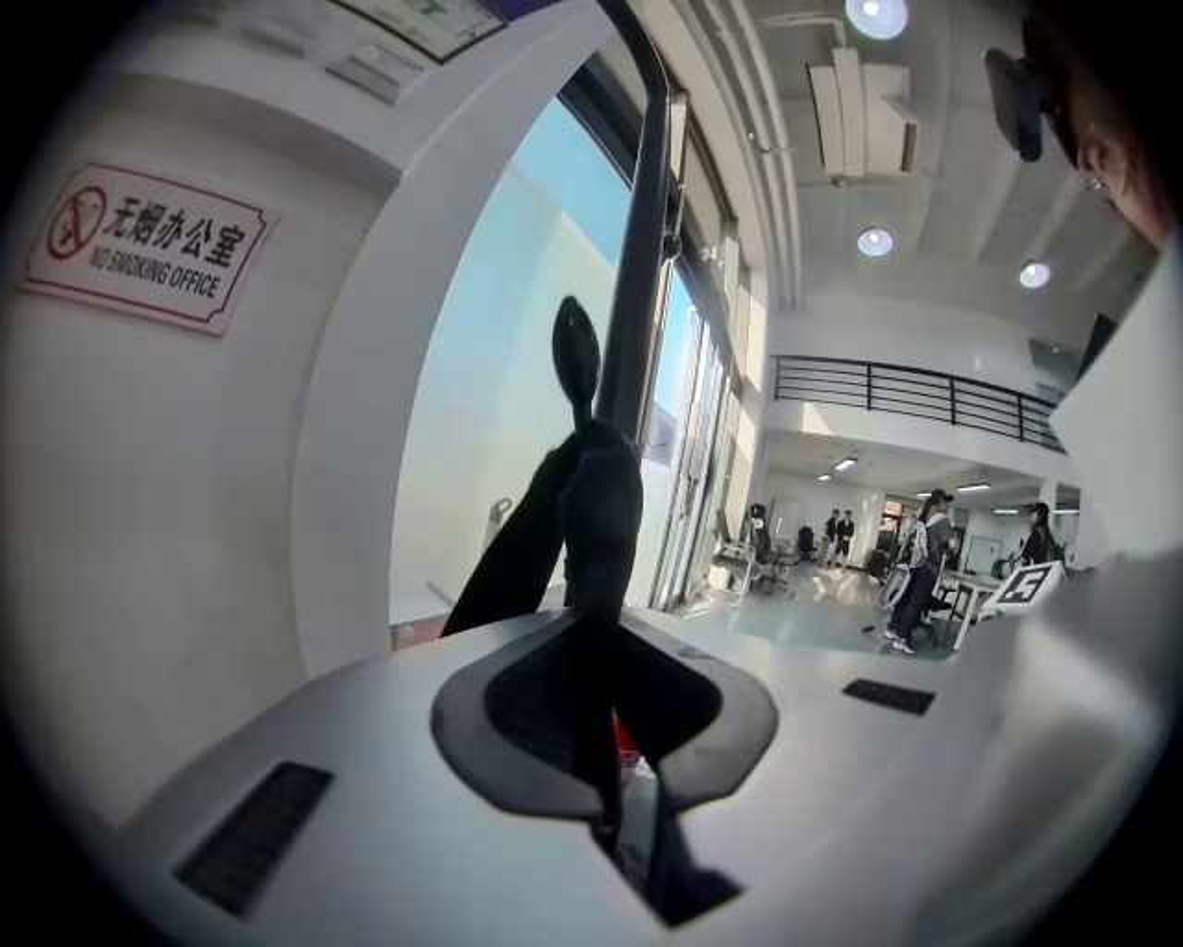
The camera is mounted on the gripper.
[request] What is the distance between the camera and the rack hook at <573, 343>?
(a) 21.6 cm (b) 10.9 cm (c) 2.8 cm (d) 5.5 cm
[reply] b
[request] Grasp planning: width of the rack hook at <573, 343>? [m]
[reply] 0.019 m
